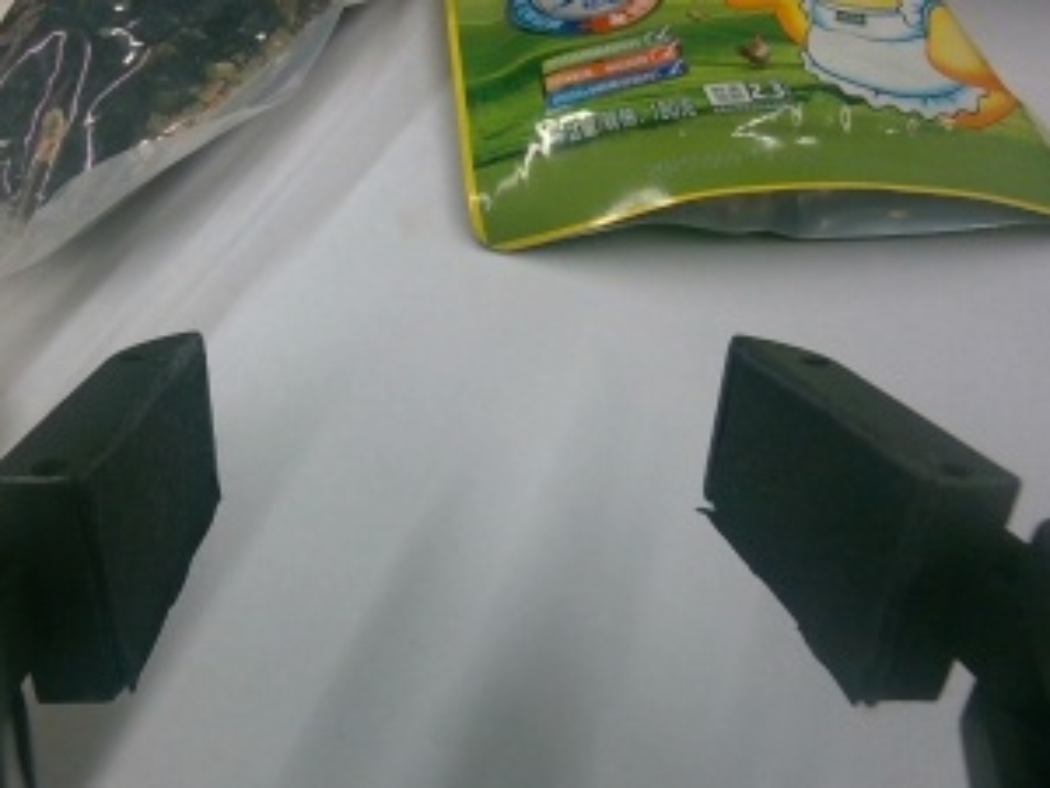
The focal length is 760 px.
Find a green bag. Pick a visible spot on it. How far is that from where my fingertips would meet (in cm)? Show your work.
Where the fingertips would meet: pixel (450, 387), depth ≈ 10.8 cm
Green bag: pixel (757, 120), depth ≈ 17.4 cm
Ahead = object depth - fingertip depth = 17.4 - 10.8 = 6.6 cm
Right of the fingertips ≈ 7.4 cm
Down from the fingertips ≈ -6.5 cm
Distance = sqrt(ahead^2 + right^2 + down^2) = sqrt(6.6^2 + 7.4^2 + (-6.5)^2) = 11.9 cm
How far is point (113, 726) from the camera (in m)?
0.126
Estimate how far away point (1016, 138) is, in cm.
18.1
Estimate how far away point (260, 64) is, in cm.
19.8
